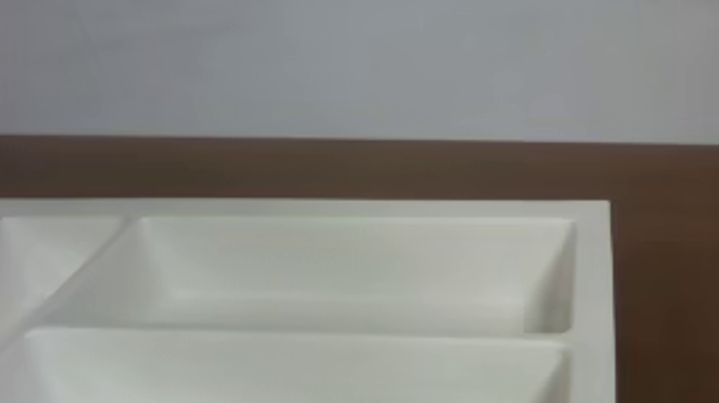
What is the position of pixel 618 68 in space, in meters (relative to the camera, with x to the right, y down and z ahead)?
(0.195, -0.101, 0.568)

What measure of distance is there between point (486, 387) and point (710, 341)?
0.130 metres

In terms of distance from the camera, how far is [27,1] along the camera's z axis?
0.700 meters

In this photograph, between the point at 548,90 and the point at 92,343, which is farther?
the point at 548,90

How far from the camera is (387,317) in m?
0.432

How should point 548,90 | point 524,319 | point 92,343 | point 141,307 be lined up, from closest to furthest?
point 92,343, point 524,319, point 141,307, point 548,90

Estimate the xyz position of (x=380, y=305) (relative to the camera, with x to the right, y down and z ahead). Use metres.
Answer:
(0.013, 0.058, 0.440)

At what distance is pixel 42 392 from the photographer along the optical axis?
0.382 metres

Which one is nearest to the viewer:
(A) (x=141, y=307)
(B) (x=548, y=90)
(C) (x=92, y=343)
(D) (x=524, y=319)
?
(C) (x=92, y=343)

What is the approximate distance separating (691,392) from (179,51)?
49.5cm

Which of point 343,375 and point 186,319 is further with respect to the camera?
point 186,319

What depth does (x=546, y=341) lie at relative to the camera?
0.310m

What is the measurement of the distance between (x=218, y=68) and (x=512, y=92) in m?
0.241

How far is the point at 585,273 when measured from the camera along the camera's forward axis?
1.133 ft

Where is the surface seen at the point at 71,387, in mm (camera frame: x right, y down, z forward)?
(-128, 85, 385)

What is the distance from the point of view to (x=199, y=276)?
1.529 feet

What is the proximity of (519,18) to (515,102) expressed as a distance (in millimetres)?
67

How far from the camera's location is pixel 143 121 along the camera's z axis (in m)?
0.720

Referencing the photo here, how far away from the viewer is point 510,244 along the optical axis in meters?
0.403

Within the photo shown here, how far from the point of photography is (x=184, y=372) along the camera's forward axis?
14.33 inches

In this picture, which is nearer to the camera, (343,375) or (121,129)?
(343,375)

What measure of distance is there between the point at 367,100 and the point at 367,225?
9.54 inches

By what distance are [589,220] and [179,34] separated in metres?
0.407
